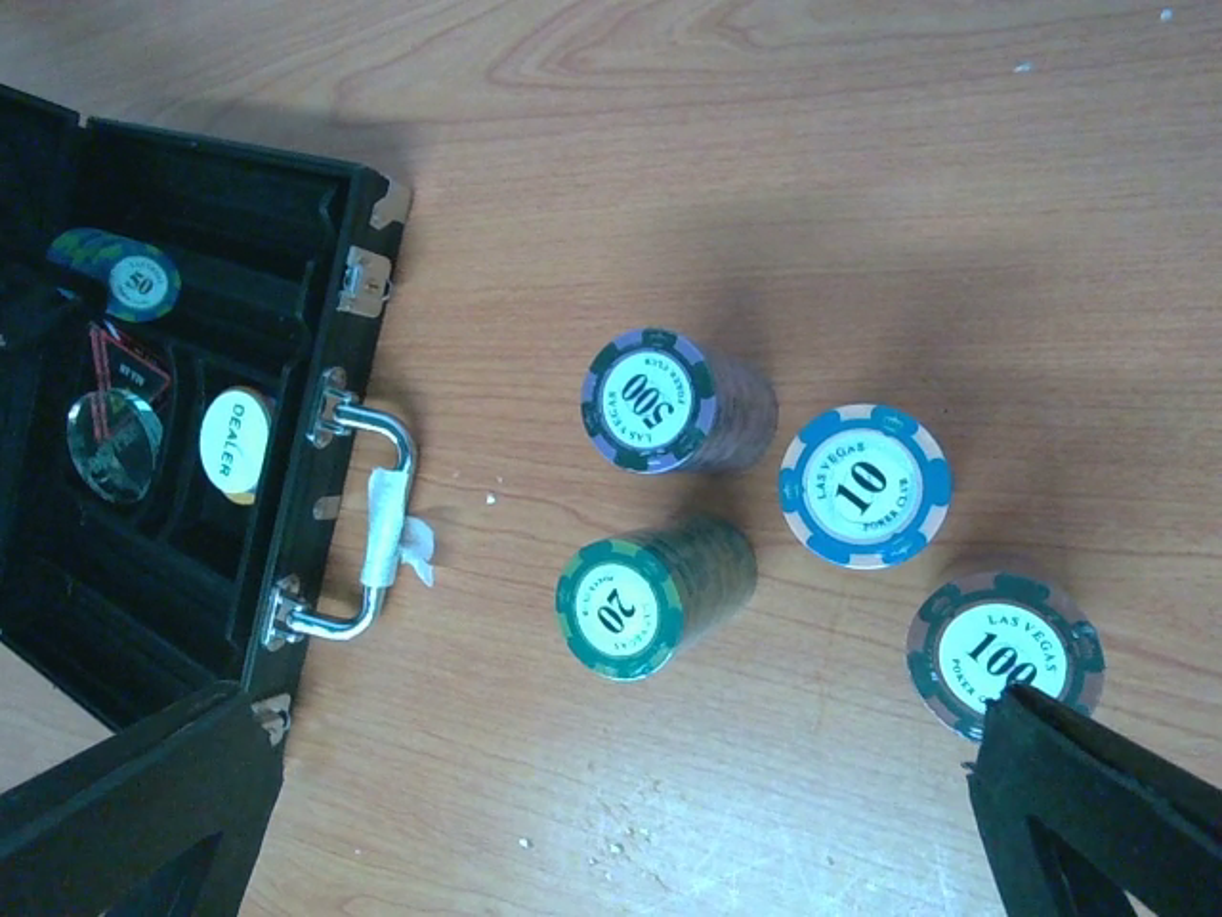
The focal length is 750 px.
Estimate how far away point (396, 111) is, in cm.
33.4
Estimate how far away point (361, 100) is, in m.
0.344
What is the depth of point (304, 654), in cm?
35.7
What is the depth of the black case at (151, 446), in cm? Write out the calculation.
True size ≈ 29.1 cm
Edge pixels: (103, 723), (206, 138)
Apparent size = √((206 − 103)² + (723 − 138)²) = 594 px
Distance from the camera = focal length × true size ÷ apparent size = 750 × 29.1 ÷ 594 = 36.7 cm
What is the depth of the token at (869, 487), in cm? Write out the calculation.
True size ≈ 4.0 cm
Edge pixels: (779, 487), (951, 487)
Apparent size = 951 − 779 = 172 px
Distance from the camera = focal length × true size ÷ apparent size = 750 × 4.0 ÷ 172 = 17.4 cm
